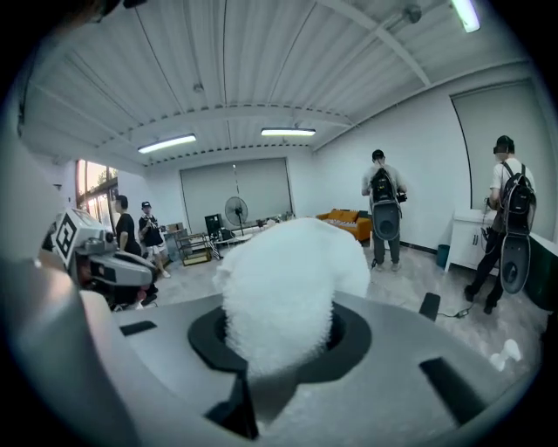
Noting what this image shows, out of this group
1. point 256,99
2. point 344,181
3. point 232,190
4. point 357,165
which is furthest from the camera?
point 232,190

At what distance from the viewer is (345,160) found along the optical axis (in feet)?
10.29

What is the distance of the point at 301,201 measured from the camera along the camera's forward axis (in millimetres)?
4442

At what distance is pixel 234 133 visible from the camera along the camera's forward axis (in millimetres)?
2724

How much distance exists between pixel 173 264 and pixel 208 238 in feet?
3.97

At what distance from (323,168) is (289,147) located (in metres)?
1.33

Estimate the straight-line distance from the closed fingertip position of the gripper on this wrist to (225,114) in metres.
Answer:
2.59

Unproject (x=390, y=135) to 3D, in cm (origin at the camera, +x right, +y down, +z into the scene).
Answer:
(213.1, -162.0, 185.7)

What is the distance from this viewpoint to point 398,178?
1396 millimetres

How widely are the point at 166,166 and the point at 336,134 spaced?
5026 mm

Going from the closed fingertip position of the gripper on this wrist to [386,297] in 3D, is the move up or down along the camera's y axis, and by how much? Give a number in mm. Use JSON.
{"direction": "down", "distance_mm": 840}

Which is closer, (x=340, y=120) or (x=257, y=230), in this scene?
(x=340, y=120)

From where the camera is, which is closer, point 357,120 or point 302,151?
point 357,120

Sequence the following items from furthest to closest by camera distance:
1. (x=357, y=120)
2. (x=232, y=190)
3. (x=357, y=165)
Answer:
(x=232, y=190), (x=357, y=165), (x=357, y=120)

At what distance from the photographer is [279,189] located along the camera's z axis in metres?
4.46

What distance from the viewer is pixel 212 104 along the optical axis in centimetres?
156.8

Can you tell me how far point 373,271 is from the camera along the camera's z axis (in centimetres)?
164.4

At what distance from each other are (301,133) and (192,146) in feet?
8.99

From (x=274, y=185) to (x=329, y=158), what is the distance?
197.5 centimetres

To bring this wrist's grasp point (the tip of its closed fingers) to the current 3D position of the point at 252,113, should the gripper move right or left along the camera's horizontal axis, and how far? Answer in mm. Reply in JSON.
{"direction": "left", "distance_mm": 481}

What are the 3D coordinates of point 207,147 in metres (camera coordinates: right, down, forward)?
(-2.002, -1.969, 3.074)

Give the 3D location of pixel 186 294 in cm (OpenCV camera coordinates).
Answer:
(-151.5, 121.4, 165.9)

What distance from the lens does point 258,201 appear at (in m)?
4.31

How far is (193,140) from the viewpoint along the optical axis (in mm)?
1950

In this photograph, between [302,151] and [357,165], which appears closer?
[357,165]

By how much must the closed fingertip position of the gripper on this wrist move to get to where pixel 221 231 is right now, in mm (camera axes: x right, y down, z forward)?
(-1439, 265, 2943)

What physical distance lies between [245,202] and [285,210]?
4.670ft
